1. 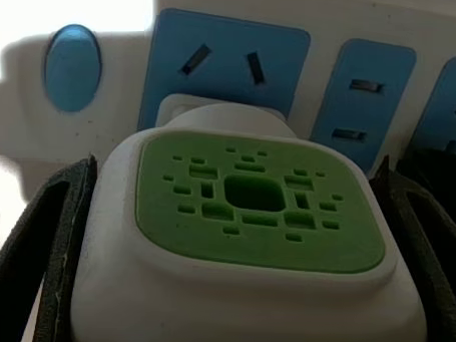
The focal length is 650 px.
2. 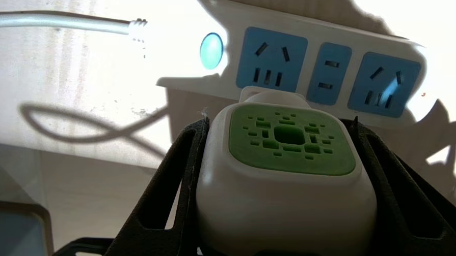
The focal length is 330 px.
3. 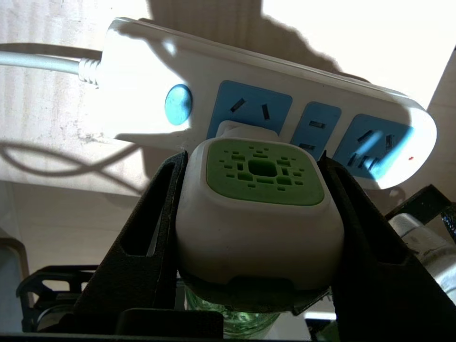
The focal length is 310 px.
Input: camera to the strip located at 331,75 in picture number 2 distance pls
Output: As far as I can tell, the strip located at 331,75 in picture number 2 is 200 mm from the camera.
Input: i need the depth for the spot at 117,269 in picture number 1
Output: The camera sees the spot at 117,269 in picture number 1 at a depth of 78 mm.
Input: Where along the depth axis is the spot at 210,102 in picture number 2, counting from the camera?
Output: The spot at 210,102 in picture number 2 is at a depth of 223 mm.
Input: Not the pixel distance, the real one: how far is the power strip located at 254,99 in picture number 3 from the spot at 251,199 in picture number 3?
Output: The segment joining the power strip located at 254,99 in picture number 3 and the spot at 251,199 in picture number 3 has a length of 66 mm.
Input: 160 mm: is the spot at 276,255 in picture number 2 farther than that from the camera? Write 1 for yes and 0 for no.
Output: 0
